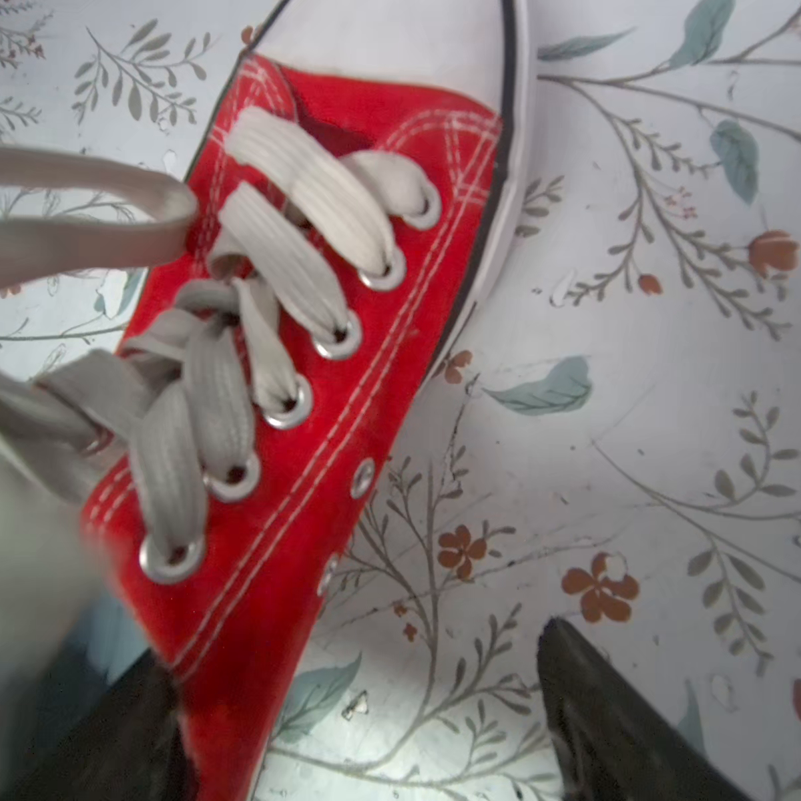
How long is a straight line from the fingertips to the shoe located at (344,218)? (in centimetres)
My estimate: 8.5 cm.

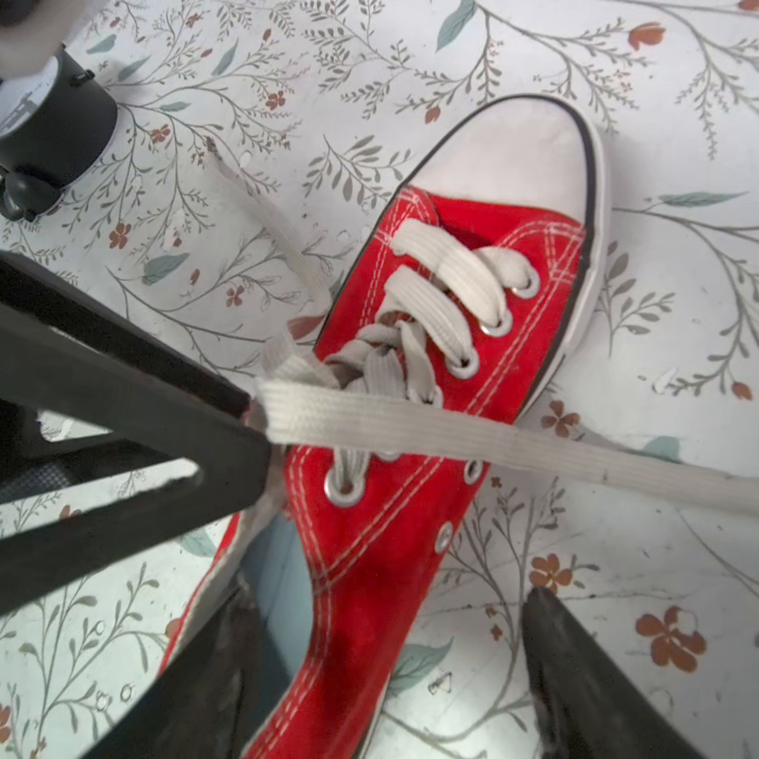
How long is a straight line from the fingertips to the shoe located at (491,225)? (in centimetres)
My estimate: 11.2 cm.

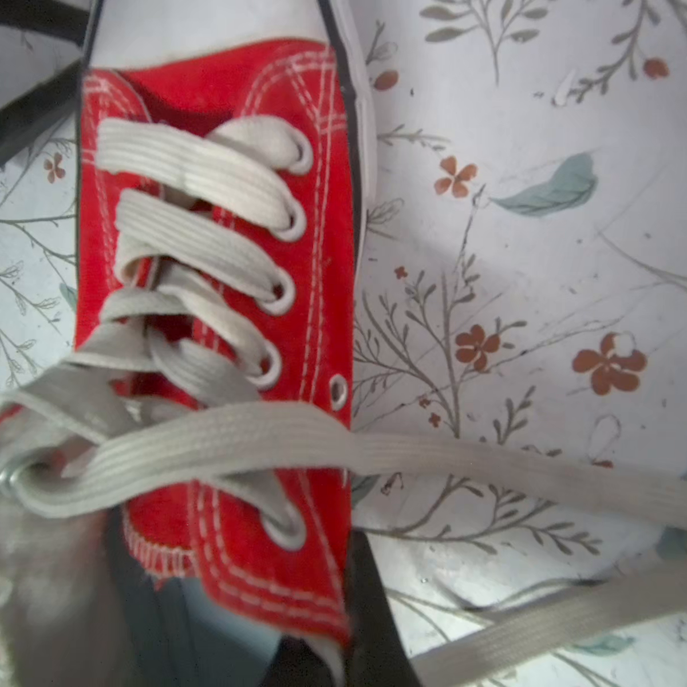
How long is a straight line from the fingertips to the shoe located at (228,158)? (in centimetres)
My estimate: 9.0 cm.

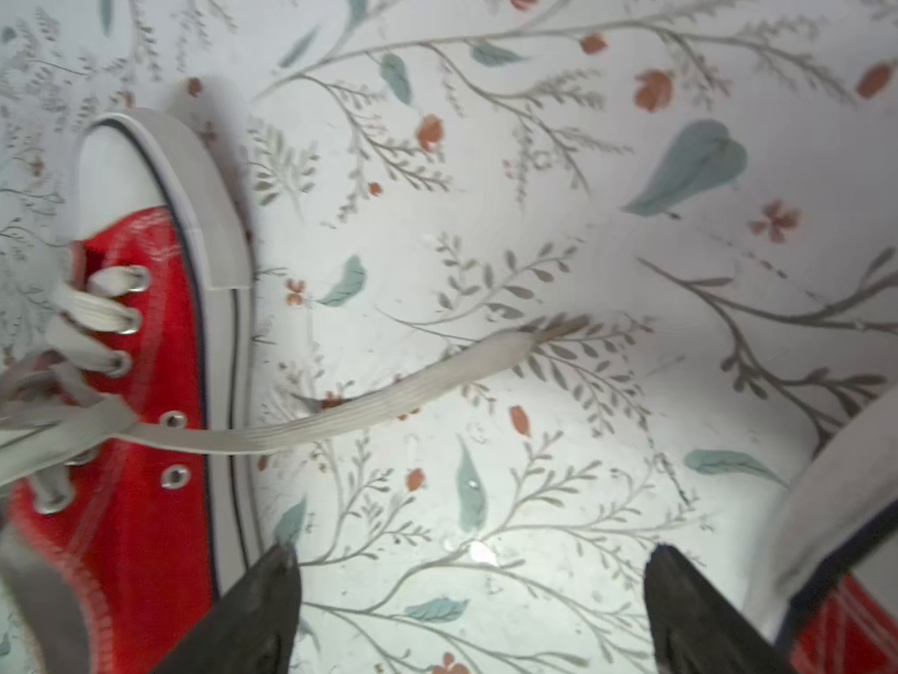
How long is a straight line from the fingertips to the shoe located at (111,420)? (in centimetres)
My estimate: 14.6 cm.

